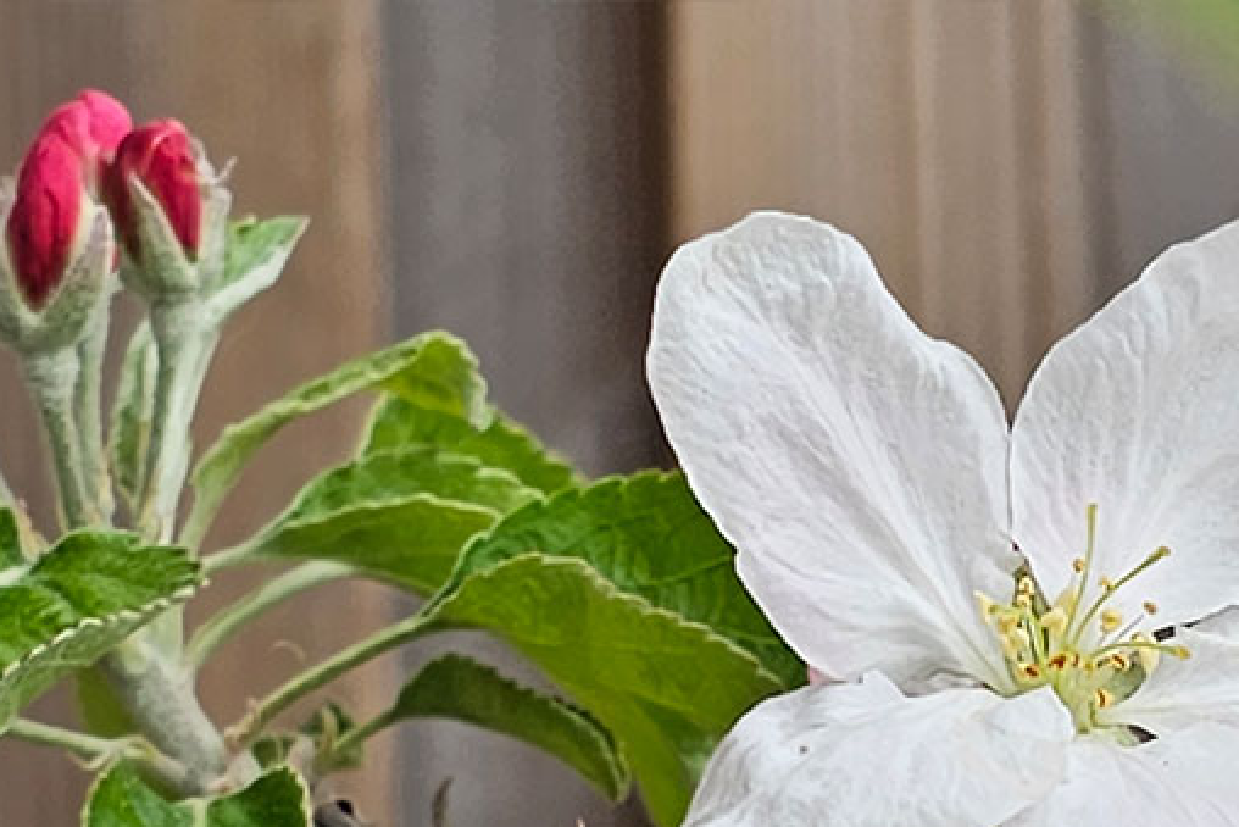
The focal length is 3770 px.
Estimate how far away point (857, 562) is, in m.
0.178
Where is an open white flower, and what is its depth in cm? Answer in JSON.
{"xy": [1074, 615], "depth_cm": 18.0}
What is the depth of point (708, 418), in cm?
17.5
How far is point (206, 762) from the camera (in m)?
0.219
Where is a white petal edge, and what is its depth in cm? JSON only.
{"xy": [835, 452], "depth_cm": 17.7}
